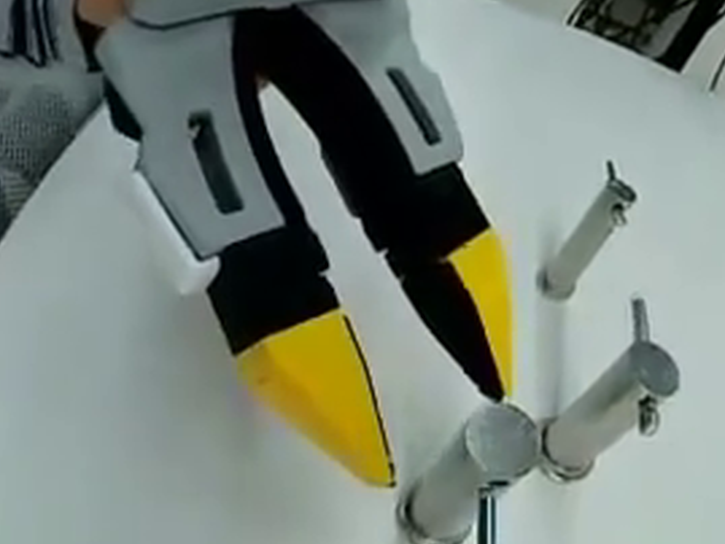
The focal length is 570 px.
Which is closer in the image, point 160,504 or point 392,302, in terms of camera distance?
point 160,504

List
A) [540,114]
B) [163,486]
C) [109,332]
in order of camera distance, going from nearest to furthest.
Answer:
[163,486], [109,332], [540,114]

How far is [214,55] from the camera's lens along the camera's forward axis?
127 mm

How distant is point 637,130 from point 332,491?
341 millimetres

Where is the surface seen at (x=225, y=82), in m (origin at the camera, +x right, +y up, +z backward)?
(-0.033, 0.046, -0.128)

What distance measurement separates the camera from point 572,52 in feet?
1.46

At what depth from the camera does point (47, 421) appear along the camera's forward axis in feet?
0.57

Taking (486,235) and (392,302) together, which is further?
(392,302)

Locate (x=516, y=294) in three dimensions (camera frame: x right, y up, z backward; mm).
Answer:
(66, -9, -243)

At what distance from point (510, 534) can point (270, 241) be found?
125mm

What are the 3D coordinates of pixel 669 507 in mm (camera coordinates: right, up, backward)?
(120, -88, -186)

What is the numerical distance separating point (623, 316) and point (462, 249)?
0.444 feet

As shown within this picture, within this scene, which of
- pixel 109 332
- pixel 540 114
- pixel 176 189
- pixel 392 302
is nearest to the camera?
pixel 176 189

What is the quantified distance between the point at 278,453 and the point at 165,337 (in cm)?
6.3

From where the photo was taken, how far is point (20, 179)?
26.8cm

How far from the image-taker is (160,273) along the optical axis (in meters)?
0.22

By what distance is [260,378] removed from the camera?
12.3 cm

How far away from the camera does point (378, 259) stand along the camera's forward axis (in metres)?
0.24

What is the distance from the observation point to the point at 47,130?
28.1cm

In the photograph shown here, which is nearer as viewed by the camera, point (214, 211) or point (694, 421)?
point (214, 211)

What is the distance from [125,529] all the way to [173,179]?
109 millimetres

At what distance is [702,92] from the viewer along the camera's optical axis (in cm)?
47.9

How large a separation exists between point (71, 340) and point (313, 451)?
10.3 cm
